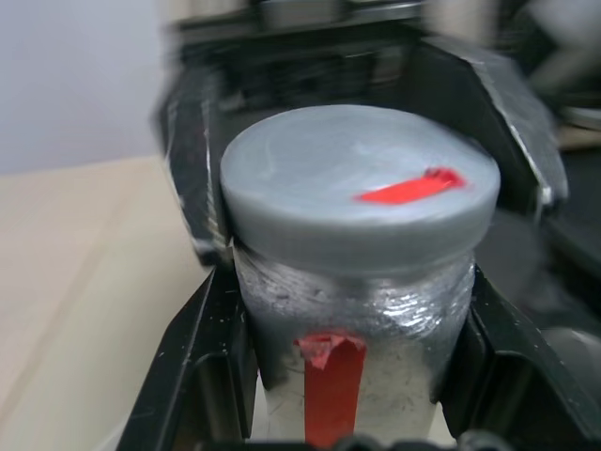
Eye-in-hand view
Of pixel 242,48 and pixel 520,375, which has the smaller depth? Pixel 520,375
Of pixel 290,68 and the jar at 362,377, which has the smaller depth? The jar at 362,377
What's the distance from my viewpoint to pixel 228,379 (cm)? 6.2 cm
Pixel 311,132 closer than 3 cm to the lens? No
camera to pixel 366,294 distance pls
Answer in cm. 5.5 cm
